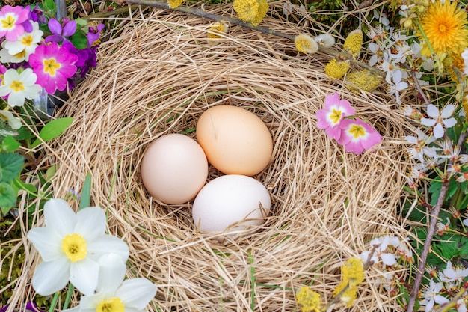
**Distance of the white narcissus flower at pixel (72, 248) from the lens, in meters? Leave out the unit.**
0.487

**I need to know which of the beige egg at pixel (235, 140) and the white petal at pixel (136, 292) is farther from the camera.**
beige egg

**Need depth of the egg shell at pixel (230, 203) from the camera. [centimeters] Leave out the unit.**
55.6

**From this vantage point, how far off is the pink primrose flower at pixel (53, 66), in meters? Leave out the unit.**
0.536

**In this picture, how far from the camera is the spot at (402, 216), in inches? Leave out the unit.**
21.9

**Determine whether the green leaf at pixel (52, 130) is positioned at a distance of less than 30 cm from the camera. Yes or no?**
No

